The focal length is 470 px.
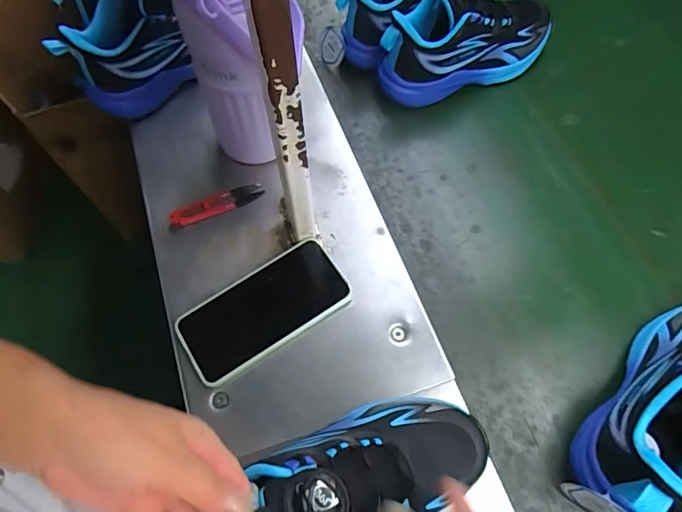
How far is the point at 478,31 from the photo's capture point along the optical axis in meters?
0.537

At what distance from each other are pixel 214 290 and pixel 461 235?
10.50 inches

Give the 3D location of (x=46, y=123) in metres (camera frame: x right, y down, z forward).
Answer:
(-0.577, -0.259, 0.899)

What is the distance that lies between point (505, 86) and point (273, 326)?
1.394ft

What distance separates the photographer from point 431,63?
0.542m

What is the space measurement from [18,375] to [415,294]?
324 millimetres

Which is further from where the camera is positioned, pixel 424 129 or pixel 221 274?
pixel 424 129

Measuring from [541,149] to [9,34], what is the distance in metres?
1.178

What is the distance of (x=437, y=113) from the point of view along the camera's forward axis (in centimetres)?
59.1

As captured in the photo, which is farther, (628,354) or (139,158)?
(139,158)

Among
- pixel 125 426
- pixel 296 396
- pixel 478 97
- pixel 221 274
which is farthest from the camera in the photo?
pixel 478 97

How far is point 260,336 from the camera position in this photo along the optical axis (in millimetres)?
434

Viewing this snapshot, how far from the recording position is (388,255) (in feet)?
1.567

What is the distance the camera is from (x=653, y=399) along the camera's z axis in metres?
0.356

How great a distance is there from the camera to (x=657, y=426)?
0.392m

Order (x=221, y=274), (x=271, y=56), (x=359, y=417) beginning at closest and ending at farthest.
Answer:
(x=271, y=56) → (x=359, y=417) → (x=221, y=274)

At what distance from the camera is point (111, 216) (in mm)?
1204

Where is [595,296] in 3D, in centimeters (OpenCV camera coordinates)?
(25.3, 4.0, 47.6)

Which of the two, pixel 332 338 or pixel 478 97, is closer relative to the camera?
pixel 332 338

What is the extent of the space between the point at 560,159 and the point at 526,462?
1.103 ft

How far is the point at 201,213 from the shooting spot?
49.6cm

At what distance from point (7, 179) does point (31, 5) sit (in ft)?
1.381

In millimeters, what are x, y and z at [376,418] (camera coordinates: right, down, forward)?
(27, 127, 370)
